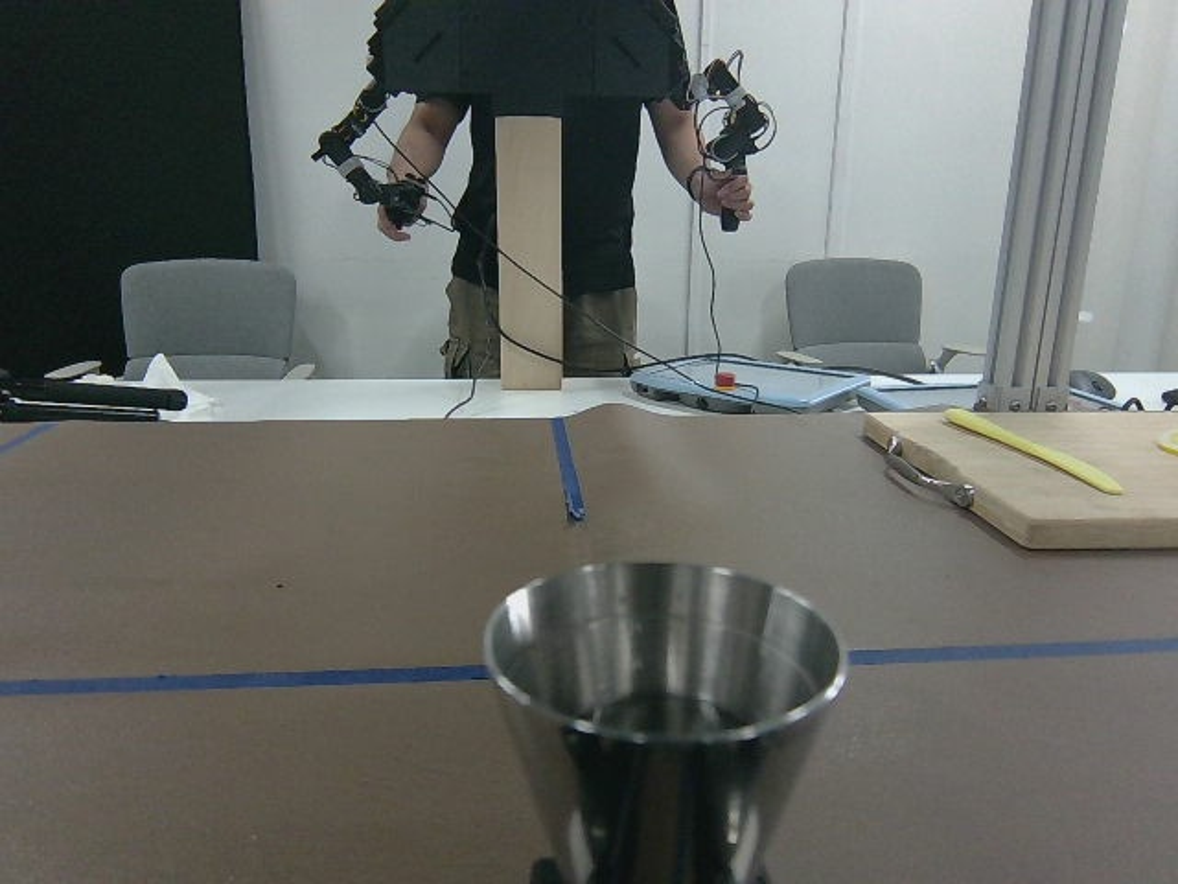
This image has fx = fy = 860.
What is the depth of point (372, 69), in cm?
120.6
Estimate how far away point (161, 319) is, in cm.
218.5
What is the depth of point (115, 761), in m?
0.273
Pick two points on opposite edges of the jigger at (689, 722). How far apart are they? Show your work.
Physical size ~ 5.9 cm
Opposite edges: (508, 722), (821, 722)
Size in pixels = 821 - 508 = 313 px
